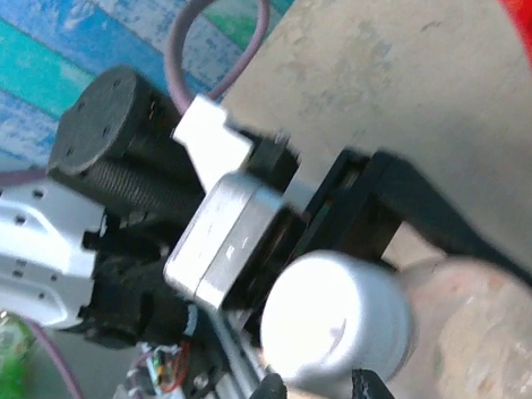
Question: camera to the white cap at 336,316 distance pls
(in cm)
Answer: 9.6 cm.

Question: To pick up the white cap at 336,316, how wide is it across? (in cm)
Answer: 3.5 cm.

